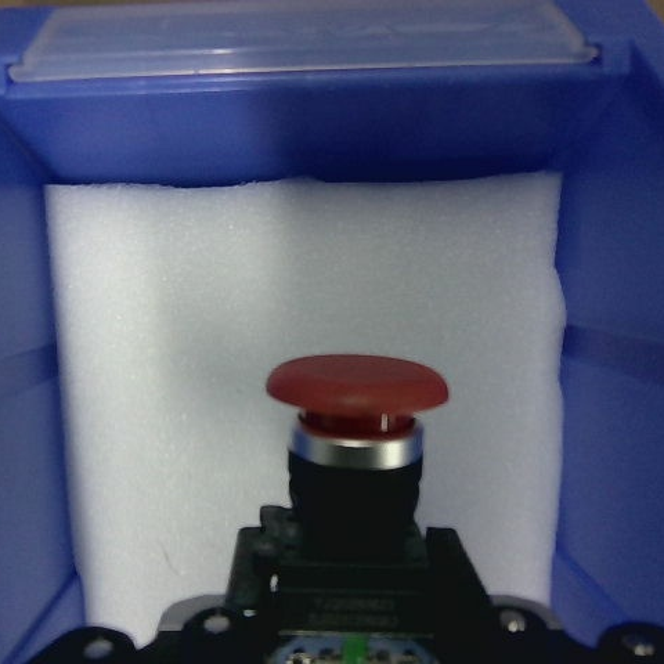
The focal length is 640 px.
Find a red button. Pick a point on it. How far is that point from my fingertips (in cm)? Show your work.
Where the fingertips would meet: at (356, 564), depth ≈ 16.0 cm
Red button: at (347, 394), depth ≈ 13.6 cm
Ahead = object depth − fingertip depth = 13.6 − 16.0 = -2.4 cm
Right of the fingertips ≈ -0.4 cm
Down from the fingertips ≈ -4.5 cm
Straight-line distance = √(ahead² + right² + down²) = √((-2.4)² + (-0.4)² + (-4.5)²) = 5.1 cm
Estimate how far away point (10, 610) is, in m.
0.18
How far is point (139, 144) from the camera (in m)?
0.20
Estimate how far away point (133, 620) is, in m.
0.23
